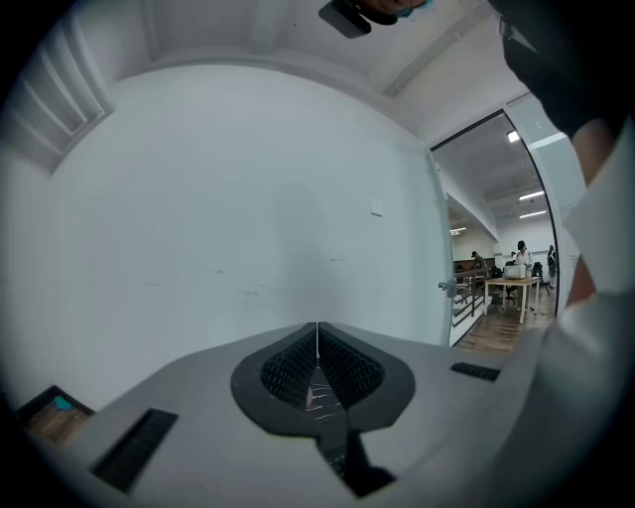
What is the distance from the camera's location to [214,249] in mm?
514

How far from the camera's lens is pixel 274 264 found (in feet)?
1.967

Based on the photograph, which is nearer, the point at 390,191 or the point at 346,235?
the point at 346,235

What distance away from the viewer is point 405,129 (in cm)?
116.7

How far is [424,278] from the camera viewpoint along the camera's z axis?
1.007 metres

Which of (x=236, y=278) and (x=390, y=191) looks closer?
(x=236, y=278)

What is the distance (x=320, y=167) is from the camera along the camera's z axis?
2.362 feet

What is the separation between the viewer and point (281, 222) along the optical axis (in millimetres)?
623

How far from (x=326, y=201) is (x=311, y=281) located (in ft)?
1.283

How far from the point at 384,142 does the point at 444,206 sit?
2.982 ft

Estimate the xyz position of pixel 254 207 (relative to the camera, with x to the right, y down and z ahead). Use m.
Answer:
(-0.259, -0.187, 0.584)

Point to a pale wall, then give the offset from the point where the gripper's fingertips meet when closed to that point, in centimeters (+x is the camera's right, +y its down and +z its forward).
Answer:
(248, 197), offset (-29.4, -28.3, 46.6)

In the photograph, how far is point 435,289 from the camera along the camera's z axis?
1.079 metres

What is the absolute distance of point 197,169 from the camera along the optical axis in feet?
1.620

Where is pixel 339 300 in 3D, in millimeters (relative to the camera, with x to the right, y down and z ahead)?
(111, 231, 702)

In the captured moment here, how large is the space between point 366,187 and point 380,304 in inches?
27.45

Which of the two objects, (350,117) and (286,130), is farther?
(350,117)

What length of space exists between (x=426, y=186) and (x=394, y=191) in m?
0.569
